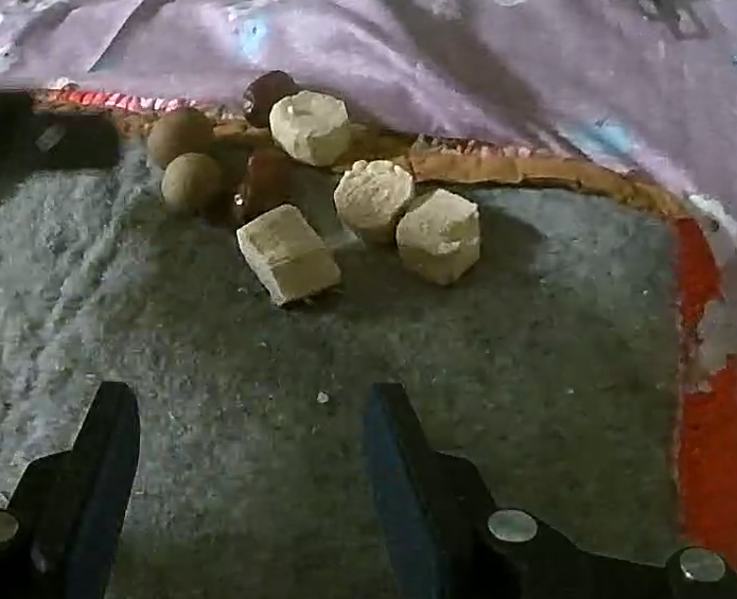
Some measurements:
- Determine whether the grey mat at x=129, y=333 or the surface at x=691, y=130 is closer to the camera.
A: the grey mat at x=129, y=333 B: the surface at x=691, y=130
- A
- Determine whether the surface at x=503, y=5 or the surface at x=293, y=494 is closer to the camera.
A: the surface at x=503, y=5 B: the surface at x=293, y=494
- B
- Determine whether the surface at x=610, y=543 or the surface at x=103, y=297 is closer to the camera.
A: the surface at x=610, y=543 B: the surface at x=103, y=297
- A
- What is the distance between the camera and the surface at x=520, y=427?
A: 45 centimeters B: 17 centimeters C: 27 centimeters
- B
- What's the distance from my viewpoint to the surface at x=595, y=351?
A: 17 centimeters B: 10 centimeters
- A
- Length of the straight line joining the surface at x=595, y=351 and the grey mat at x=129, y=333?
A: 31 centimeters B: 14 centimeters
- B
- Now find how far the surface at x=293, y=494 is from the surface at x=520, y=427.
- 6 centimeters
